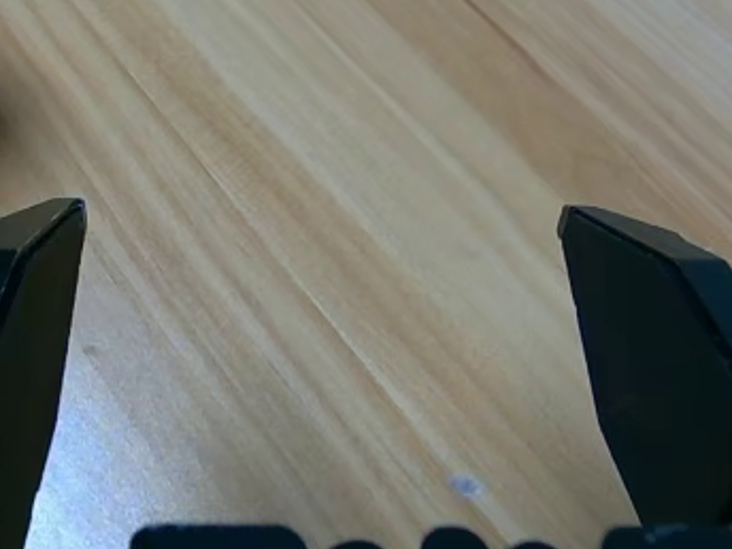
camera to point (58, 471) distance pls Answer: 20.0 cm.
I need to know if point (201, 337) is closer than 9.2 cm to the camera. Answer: Nope.
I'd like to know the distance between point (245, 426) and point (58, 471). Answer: 4.7 cm.
